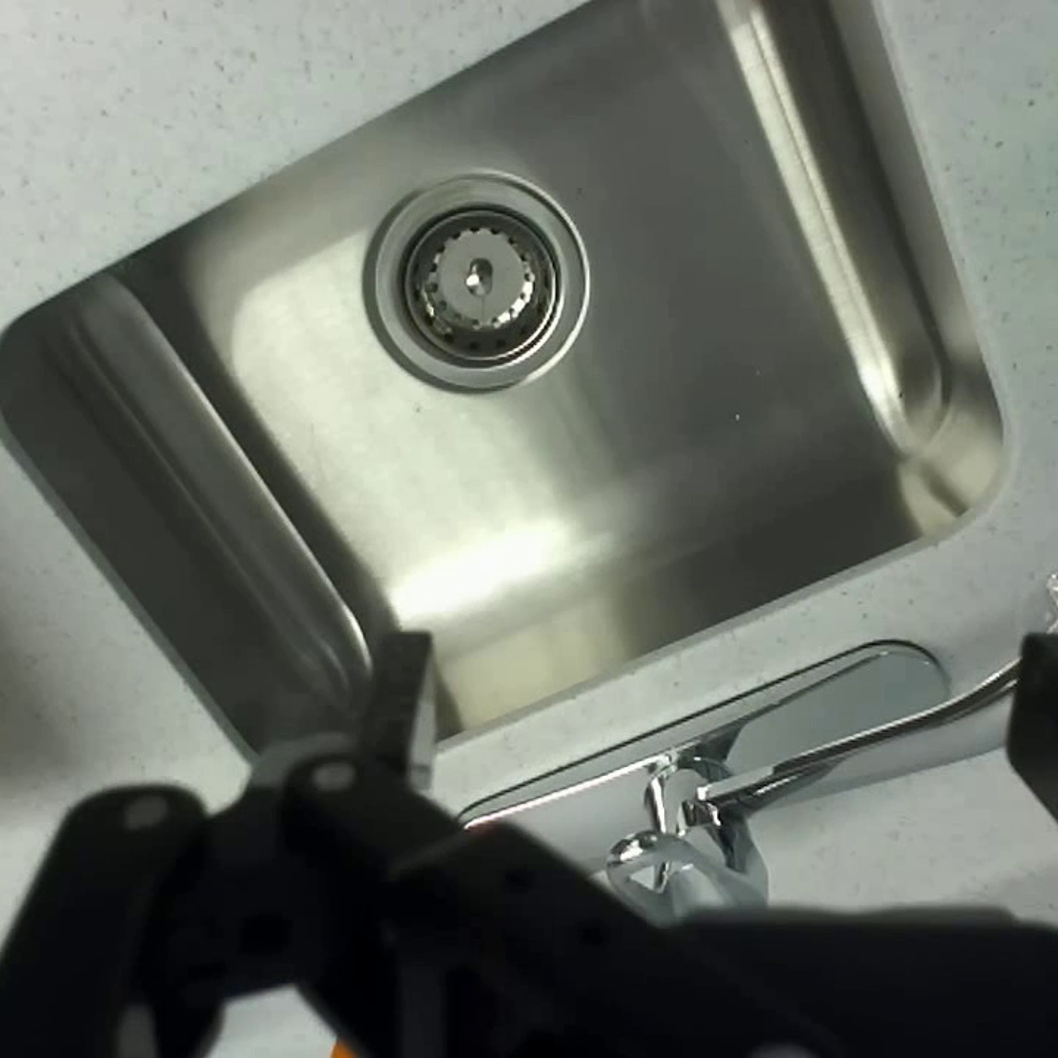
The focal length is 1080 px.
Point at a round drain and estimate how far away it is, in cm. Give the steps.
Position in the image: (476, 262)
Endpoints: (369, 282), (587, 282)
Span in the image = 587 - 369 = 218 px
Actual span ~ 11.9 cm
Depth = focal length * actual span / span in the image = 1080 * 11.9 / 218 = 59.0 cm
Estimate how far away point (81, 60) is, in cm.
38.8
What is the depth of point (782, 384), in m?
0.602
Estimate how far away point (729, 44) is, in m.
0.518
